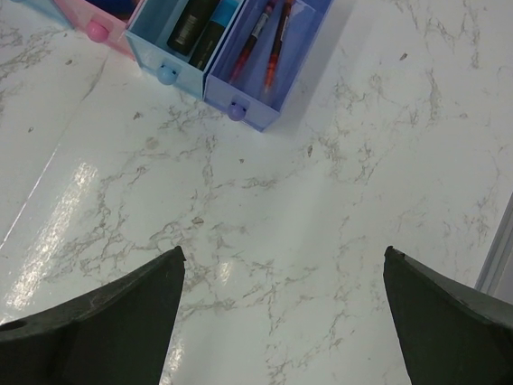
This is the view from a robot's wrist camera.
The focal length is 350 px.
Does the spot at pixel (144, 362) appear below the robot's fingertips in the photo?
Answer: yes
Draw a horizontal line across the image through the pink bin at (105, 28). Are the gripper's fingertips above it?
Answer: no
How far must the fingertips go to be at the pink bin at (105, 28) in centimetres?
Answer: 30.9 centimetres
